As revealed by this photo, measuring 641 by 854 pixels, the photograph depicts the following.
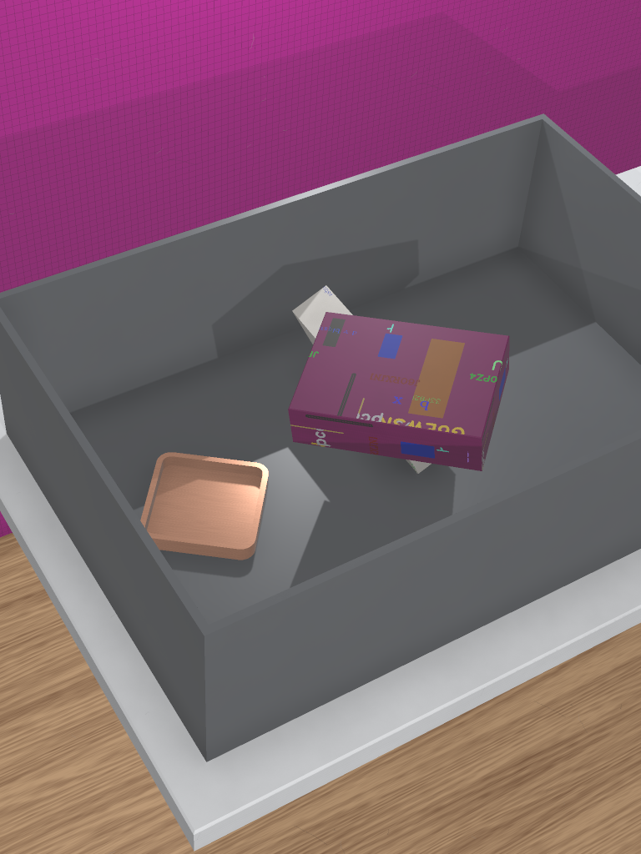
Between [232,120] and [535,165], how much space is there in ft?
1.420

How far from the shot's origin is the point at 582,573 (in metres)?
1.260

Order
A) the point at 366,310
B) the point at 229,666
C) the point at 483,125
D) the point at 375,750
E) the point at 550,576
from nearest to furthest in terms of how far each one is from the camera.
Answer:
the point at 229,666, the point at 375,750, the point at 550,576, the point at 366,310, the point at 483,125

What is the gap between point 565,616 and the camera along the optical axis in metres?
1.235

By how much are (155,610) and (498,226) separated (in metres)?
0.644

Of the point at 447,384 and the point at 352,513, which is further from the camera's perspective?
the point at 352,513

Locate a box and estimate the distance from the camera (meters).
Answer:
(401,390), 1.209 meters

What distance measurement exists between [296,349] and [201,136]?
42.2 cm

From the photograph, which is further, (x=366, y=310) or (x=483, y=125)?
(x=483, y=125)

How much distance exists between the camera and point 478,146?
4.678 ft

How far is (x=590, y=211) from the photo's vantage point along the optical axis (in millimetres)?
1435

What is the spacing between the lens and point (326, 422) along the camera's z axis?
120.6 centimetres

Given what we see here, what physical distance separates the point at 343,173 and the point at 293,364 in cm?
56.1

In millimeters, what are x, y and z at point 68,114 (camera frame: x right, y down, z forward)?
(-284, -352, 1616)

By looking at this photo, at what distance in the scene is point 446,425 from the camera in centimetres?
117.9

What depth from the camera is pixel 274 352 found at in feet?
4.720

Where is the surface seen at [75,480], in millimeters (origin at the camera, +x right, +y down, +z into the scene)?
(-200, 44, 1172)

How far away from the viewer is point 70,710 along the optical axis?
72.70 inches
